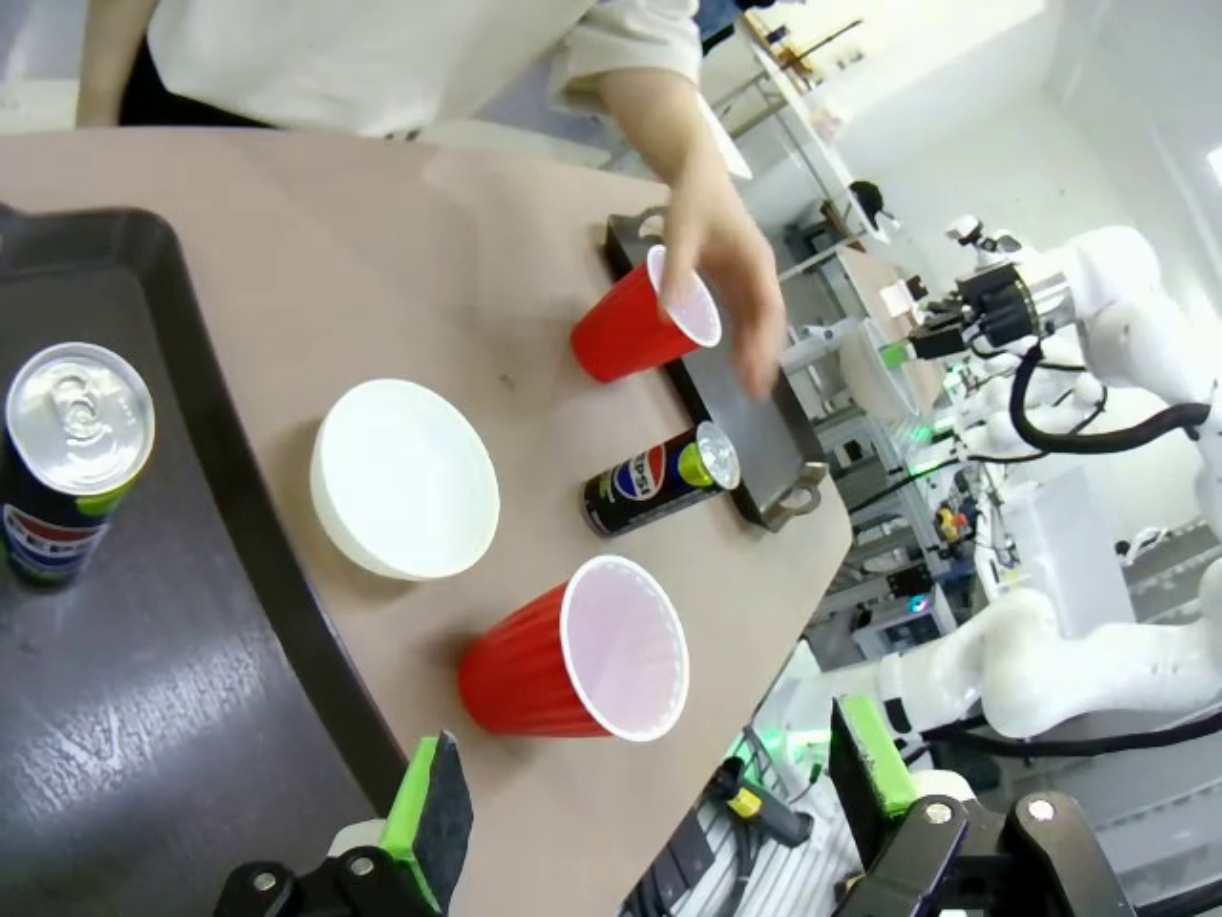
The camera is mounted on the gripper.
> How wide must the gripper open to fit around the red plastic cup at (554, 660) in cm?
Roughly 11.7 cm
